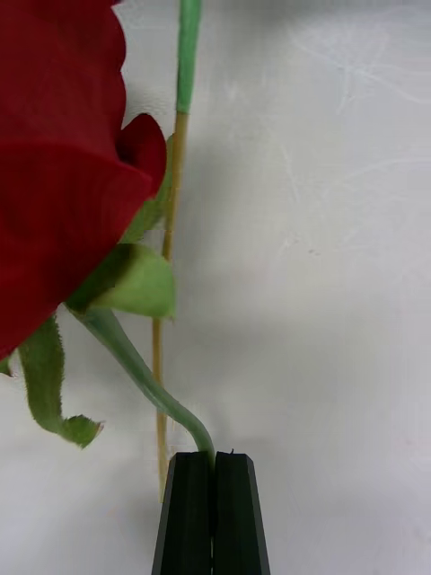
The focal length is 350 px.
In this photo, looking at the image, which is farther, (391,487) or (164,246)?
(391,487)

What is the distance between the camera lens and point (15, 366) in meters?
0.11

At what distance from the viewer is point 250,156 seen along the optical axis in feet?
0.36

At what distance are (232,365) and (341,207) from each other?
6.4cm

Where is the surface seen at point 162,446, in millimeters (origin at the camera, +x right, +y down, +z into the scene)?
(-18, 54, 120)

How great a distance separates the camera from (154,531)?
0.12 metres

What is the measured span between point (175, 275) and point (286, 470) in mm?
81

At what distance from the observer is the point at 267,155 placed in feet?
0.37

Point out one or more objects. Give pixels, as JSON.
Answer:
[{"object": "rose", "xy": [54, 172]}]

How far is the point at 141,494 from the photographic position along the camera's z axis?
0.12 m

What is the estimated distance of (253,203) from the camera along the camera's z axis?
0.11m

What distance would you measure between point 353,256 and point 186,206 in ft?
0.19

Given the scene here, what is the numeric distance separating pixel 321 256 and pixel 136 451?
9.1cm

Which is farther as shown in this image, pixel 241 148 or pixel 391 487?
pixel 391 487

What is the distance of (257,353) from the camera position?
4.71 inches

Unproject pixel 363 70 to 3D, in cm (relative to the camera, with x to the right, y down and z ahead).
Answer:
(4.8, -7.0, 11.2)

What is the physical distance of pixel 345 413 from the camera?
12.7cm
